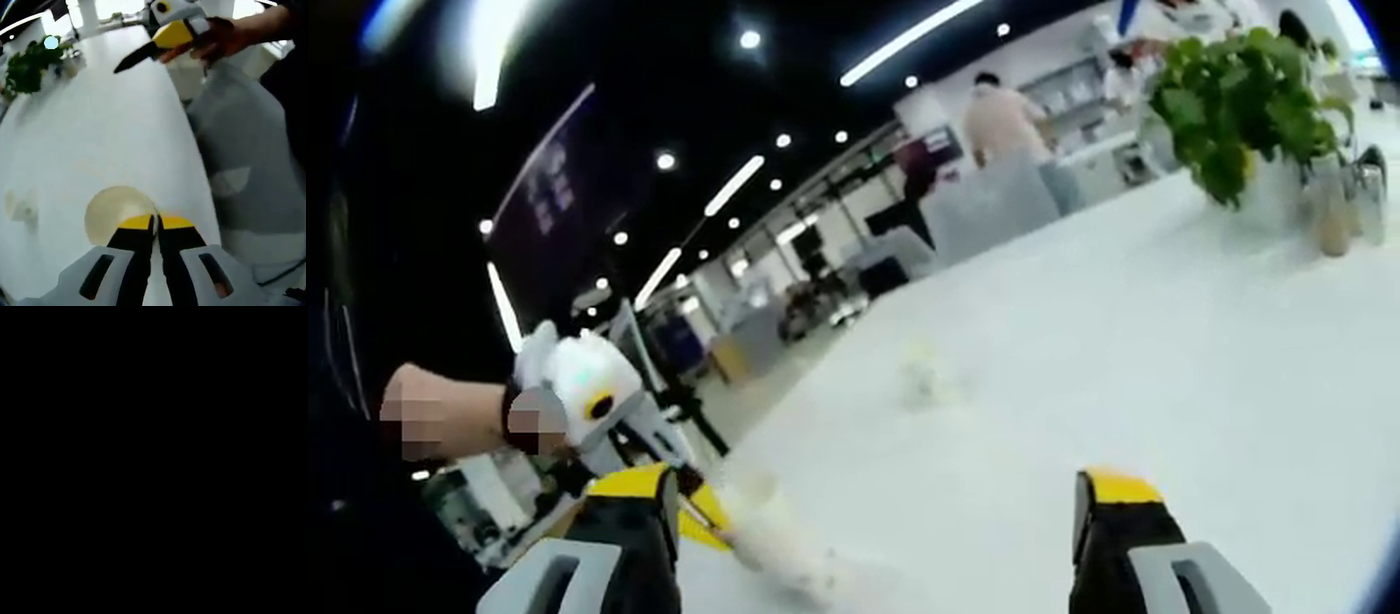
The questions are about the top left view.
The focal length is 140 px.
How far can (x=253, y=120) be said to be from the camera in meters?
0.188

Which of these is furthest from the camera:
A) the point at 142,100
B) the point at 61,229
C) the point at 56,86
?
the point at 56,86

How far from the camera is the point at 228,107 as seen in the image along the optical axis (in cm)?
22.9

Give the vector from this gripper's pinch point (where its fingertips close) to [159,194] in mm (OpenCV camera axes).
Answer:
(15, 20, 114)

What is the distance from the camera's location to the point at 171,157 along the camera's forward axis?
268 millimetres

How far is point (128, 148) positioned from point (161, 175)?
0.303ft

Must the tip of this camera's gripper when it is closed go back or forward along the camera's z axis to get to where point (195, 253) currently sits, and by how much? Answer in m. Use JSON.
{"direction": "back", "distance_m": 0.065}

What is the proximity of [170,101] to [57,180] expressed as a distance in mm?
350

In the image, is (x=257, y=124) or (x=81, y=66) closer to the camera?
(x=257, y=124)

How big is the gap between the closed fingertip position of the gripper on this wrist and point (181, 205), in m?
0.121

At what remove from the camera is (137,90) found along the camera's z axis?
0.378m

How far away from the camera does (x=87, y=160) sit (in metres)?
0.280

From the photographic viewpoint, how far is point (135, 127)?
1.017ft

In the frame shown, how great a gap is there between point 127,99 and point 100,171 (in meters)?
0.218

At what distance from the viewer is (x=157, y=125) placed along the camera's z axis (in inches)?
12.10

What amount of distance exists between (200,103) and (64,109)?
0.428 meters

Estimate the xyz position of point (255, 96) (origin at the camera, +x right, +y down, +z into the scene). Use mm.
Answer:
(182, -102, 176)

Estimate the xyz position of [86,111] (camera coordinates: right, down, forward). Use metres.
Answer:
(-0.195, -0.123, 0.356)

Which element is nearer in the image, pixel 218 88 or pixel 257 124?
pixel 257 124

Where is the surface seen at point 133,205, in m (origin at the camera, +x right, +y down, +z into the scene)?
(-0.016, 0.044, 0.108)

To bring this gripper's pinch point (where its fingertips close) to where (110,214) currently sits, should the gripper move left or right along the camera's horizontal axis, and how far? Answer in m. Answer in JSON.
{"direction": "left", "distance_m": 0.034}

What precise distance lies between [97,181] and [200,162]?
0.210m

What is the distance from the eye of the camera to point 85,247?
0.633 ft

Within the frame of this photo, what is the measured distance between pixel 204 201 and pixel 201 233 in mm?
58

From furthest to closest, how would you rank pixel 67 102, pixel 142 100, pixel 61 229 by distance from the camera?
pixel 67 102
pixel 142 100
pixel 61 229

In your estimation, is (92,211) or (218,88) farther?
(218,88)

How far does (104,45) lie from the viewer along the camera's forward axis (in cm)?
72.0
